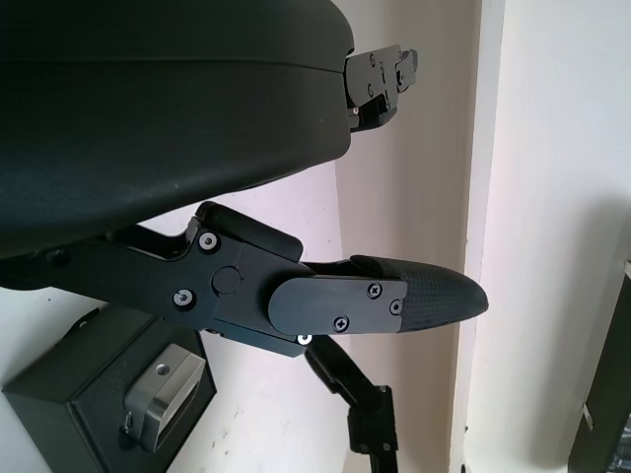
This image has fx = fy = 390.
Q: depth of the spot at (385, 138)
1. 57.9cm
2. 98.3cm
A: 1
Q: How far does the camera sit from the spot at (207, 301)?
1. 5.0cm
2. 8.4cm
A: 2
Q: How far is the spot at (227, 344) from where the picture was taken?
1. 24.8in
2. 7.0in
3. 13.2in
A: 3
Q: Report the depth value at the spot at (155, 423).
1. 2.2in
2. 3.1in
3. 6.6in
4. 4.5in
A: 3
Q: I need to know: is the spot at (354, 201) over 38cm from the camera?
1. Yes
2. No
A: 1
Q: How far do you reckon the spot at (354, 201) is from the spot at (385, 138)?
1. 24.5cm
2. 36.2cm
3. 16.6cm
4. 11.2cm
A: 4
